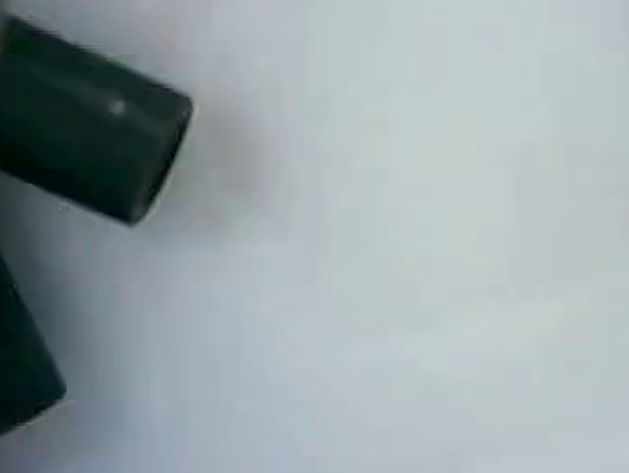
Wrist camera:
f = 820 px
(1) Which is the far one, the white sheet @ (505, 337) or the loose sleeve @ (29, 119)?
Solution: the white sheet
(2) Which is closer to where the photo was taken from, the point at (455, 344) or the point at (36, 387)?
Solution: the point at (36, 387)
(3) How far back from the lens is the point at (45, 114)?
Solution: 17.1 cm
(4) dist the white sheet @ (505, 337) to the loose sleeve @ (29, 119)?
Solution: 12.4 cm
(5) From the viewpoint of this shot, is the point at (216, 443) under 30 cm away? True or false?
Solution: true
